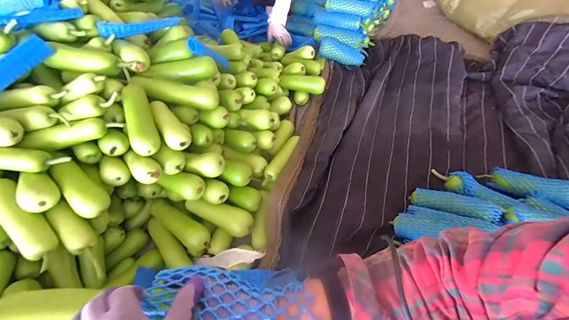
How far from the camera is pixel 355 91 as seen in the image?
1079 mm

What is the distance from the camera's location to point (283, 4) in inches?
49.59

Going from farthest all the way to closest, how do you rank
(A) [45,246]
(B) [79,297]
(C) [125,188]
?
(C) [125,188] > (A) [45,246] > (B) [79,297]

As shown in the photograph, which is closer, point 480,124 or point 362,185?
point 362,185

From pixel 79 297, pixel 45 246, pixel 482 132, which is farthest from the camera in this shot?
pixel 482 132

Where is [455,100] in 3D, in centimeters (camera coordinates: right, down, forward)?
(66.5, -22.9, 98.0)

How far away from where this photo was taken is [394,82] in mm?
1114

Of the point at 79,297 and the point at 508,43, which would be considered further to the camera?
the point at 508,43

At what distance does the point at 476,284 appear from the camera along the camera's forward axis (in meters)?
0.22

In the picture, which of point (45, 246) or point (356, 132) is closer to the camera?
point (45, 246)

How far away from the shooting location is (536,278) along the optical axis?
177mm

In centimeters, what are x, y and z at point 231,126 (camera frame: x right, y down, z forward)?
(-18.3, -11.8, 90.9)

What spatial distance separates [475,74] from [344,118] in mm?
605

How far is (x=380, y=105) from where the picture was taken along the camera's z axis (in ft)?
3.49

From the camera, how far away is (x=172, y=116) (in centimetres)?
75.0

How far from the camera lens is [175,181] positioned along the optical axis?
0.73m

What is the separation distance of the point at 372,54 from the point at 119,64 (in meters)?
1.04

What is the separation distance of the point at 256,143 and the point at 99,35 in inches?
22.69

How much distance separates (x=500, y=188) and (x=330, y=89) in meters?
0.71

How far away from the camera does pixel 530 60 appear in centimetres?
96.2

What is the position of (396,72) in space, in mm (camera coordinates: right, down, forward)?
(507, -396, 1149)

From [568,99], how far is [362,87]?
717mm

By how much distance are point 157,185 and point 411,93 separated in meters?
1.01
